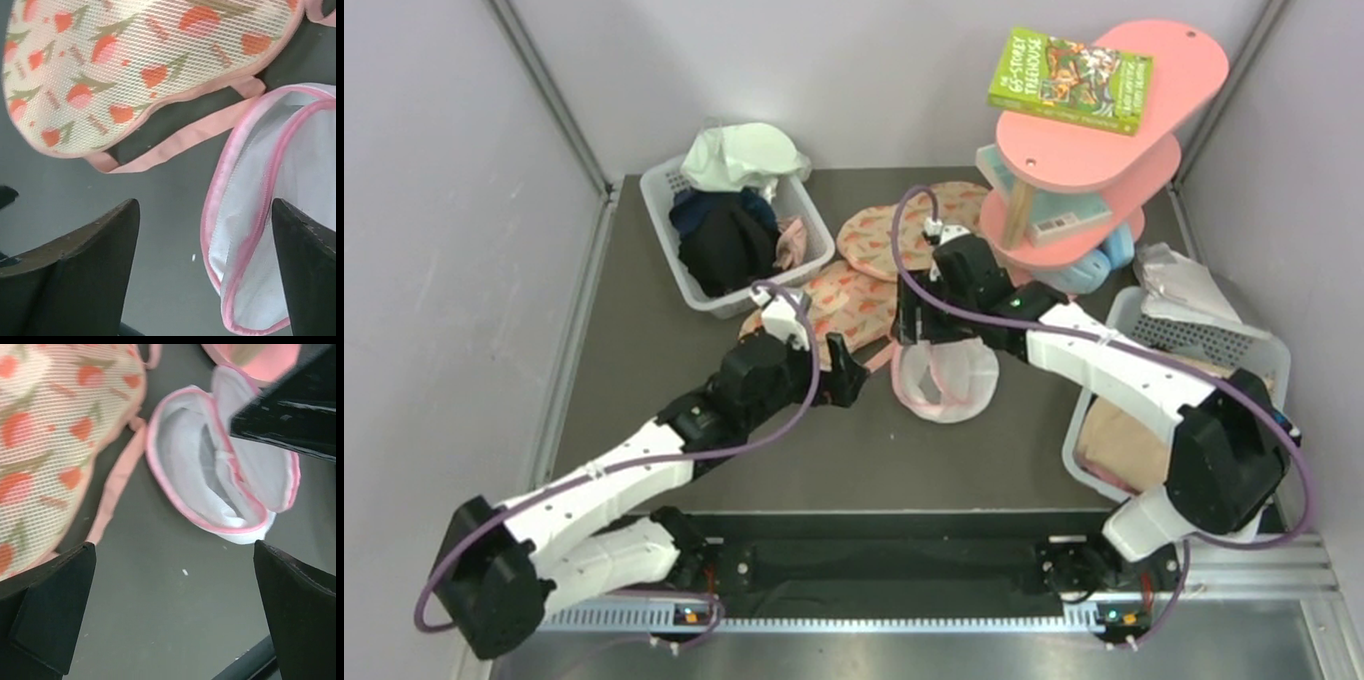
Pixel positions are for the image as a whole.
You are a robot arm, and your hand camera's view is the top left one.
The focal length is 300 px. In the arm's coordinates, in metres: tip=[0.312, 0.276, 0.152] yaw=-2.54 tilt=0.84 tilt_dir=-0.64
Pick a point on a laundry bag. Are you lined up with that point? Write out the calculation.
Laundry bag: at (329, 169)
Spot straight below the gripper: (256, 174)
Error right in the image ~ 0.060 m
Error up in the image ~ 0.013 m
Image right, in the arm's axes = (cos(yaw), sin(yaw)) = (cos(-2.54), sin(-2.54)) = (-0.824, -0.566)
Image up, in the arm's axes = (-sin(yaw), cos(yaw)) = (0.566, -0.824)
Move = error right * image right + error up * image up = 0.060 * (-0.824, -0.566) + 0.013 * (0.566, -0.824) = (-0.042, -0.045) m
New position = tip + move = (0.312, 0.276) + (-0.042, -0.045) = (0.270, 0.231) m
Length of the move = sqrt((-0.042)**2 + (-0.045)**2) = 0.062 m
Lined up (within 0.02 m)? 0.062 >= 0.02, so no
